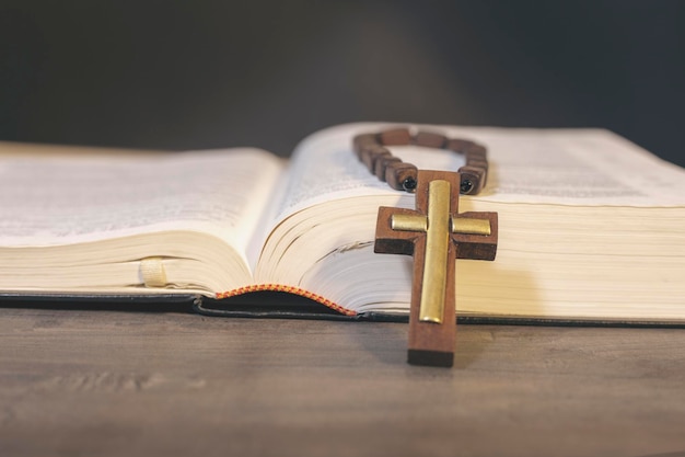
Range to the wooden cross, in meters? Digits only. 0.293
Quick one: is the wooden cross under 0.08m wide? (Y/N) Y.
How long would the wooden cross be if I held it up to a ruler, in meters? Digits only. 0.052
